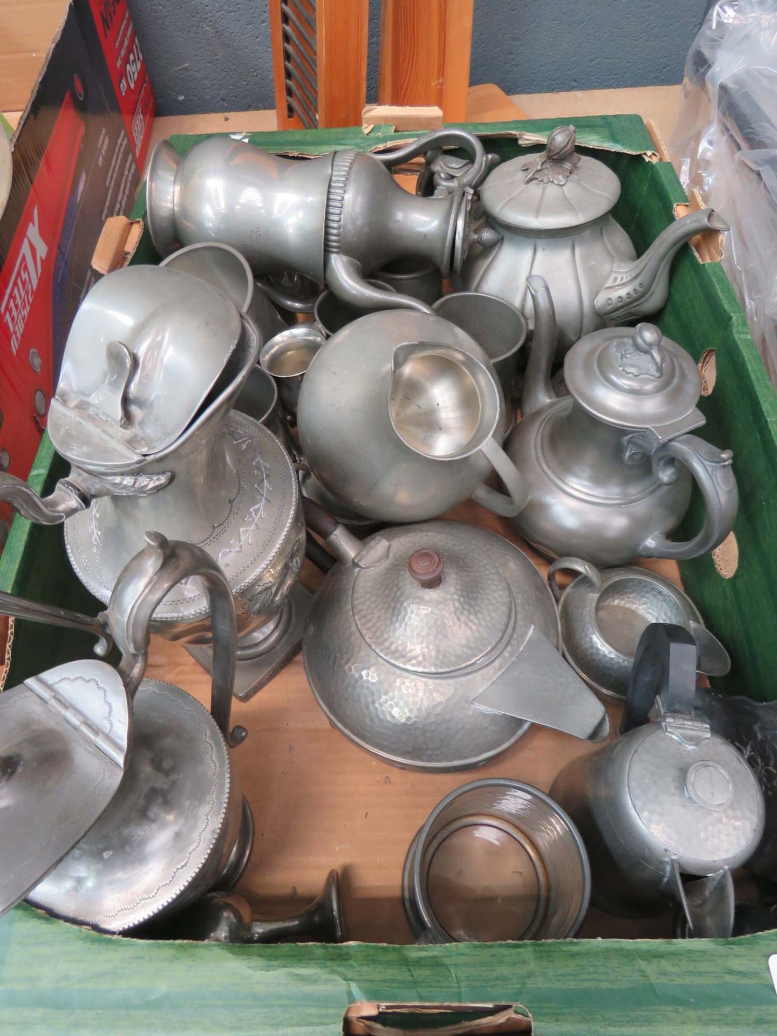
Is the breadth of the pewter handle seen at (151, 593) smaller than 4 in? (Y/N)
Y
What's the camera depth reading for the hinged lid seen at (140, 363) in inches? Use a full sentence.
Along the camera's viewing axis, the hinged lid seen at (140, 363) is 17.1 in out.
